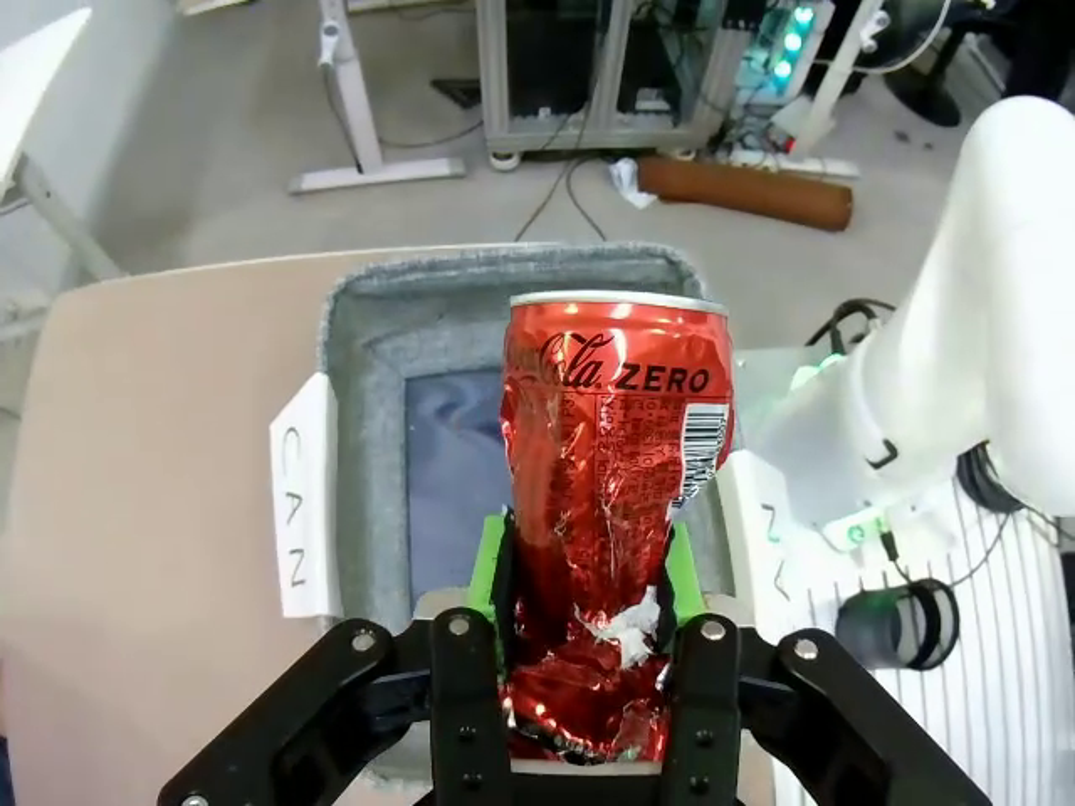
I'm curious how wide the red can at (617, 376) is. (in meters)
0.045 m
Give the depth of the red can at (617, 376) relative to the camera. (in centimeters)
11.5 cm
